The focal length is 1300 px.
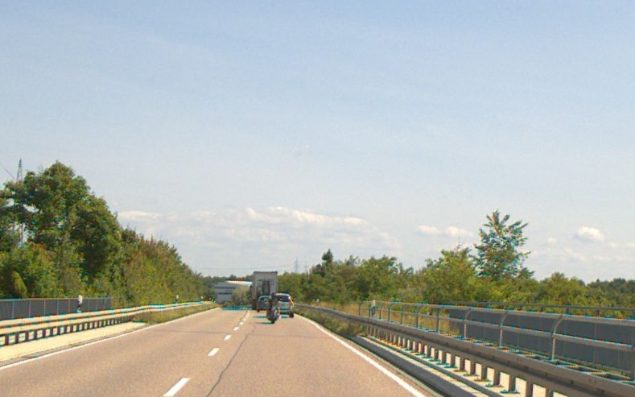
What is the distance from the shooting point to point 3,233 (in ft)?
237

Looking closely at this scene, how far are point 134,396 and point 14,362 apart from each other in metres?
8.42

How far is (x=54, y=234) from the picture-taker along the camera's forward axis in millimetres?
68448

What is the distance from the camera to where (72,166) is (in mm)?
70321

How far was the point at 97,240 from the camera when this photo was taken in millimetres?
76711

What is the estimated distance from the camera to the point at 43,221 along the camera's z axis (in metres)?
68.7

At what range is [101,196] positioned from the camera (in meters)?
75.4

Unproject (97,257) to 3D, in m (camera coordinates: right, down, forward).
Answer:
(-12.78, 3.27, 75.43)

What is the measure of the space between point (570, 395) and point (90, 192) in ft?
202

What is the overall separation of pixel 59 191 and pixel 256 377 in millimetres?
49280

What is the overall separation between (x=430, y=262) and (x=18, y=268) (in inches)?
1135

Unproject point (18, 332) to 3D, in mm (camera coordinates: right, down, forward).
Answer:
(-7875, 3344, 34059)

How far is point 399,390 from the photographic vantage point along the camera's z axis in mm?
19622

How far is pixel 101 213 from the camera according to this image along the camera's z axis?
7432 cm

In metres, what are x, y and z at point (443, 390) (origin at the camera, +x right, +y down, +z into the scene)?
(1.92, 2.79, 19.63)

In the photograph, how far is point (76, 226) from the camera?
77278mm
